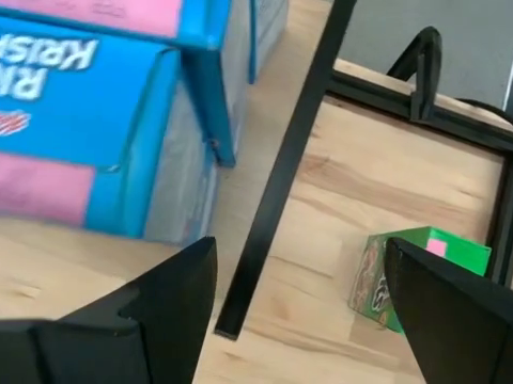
Along the gripper's pointing direction, would the green box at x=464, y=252 lie beyond a 200 mm advance? Format: JSON
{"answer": false}
Where is the green box left-right relative to the gripper fingers, and how far? (in mm) Format: JSON Positive means right.
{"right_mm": 113}
